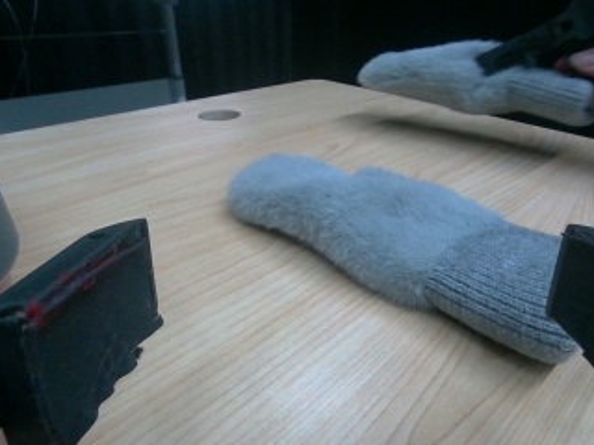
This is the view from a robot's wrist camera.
How far away from the viewer does the spot at pixel 195,240 sit? Answer in a sentence. The spot at pixel 195,240 has a depth from the camera of 247 millimetres.
Which of the two, the spot at pixel 359,301 or the spot at pixel 179,236, is further from the camera? Answer in a sentence. Of the spot at pixel 359,301 and the spot at pixel 179,236, the camera is farther from the spot at pixel 179,236.
Guess how far the spot at pixel 374,88 is from the lens. Tell me briefly. The spot at pixel 374,88 sits 418 millimetres from the camera.
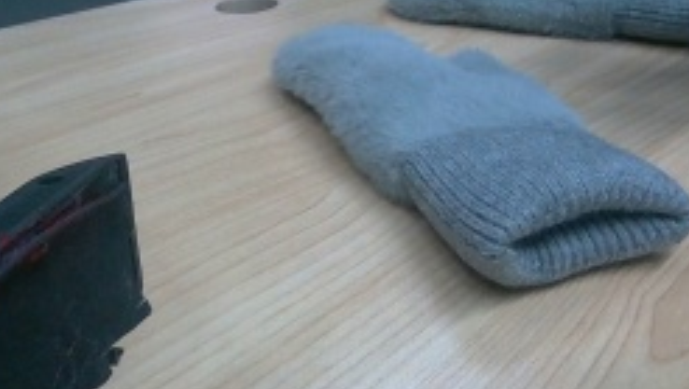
How far away from the viewer does the spot at pixel 278,188 sit? Answer in a sentence. The spot at pixel 278,188 has a depth from the camera of 251 millimetres.
Which of the two, the spot at pixel 449,9 or the spot at pixel 141,118, is further from the camera? Answer in a sentence. Of the spot at pixel 449,9 and the spot at pixel 141,118, the camera is farther from the spot at pixel 449,9.
Guess how far the spot at pixel 217,51 is from the lens. Tell me briefly. The spot at pixel 217,51 sits 393 millimetres from the camera.
